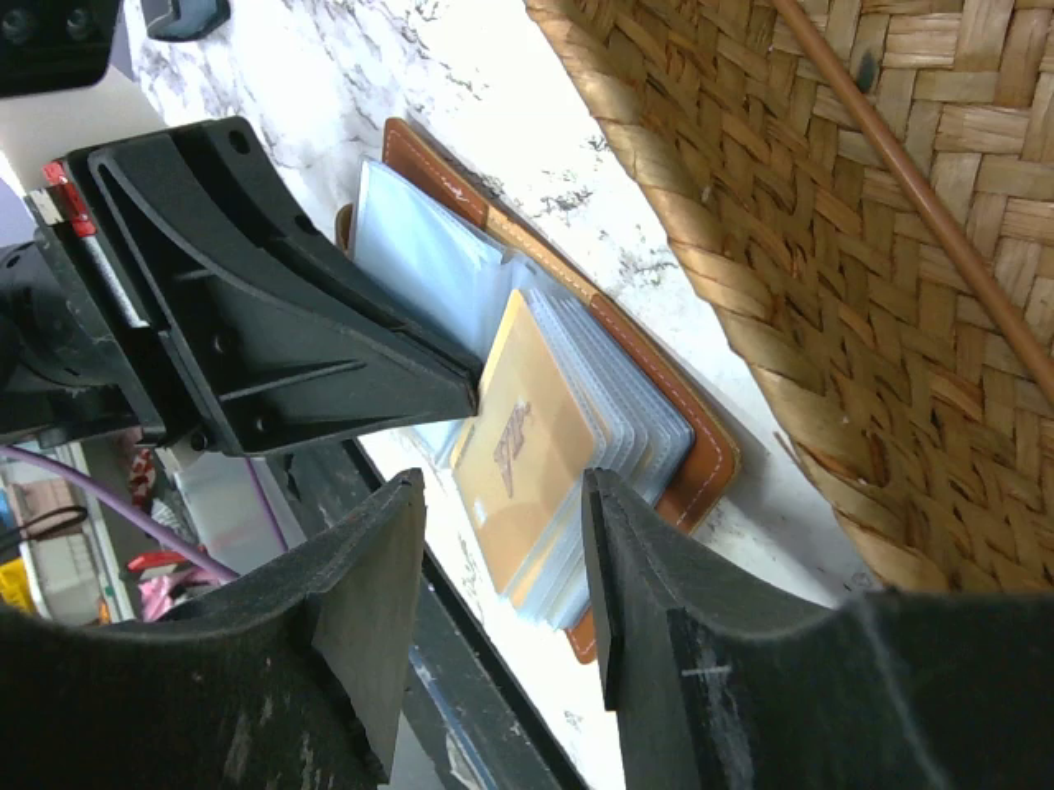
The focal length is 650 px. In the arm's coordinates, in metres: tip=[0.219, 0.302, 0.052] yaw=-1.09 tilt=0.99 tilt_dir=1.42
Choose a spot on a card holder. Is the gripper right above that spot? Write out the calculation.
Card holder: pixel (708, 469)
Where the gripper would land: (570, 460)
Error right in the image ≈ 0.030 m
Error up in the image ≈ 0.004 m
Image right, in the arm's axes = (cos(yaw), sin(yaw)) = (cos(-1.09), sin(-1.09)) = (0.462, -0.887)
Image up, in the arm's axes = (-sin(yaw), cos(yaw)) = (0.887, 0.462)
Move = error right × image right + error up × image up = 0.030 × (0.462, -0.887) + 0.004 × (0.887, 0.462) = (0.017, -0.025) m
Goal = tip + move = (0.219, 0.302) + (0.017, -0.025) = (0.236, 0.277) m
Length of the move = √(0.017² + (-0.025)²) = 0.030 m
Lined up (within 0.02 m)? 0.030 ≥ 0.02, so no
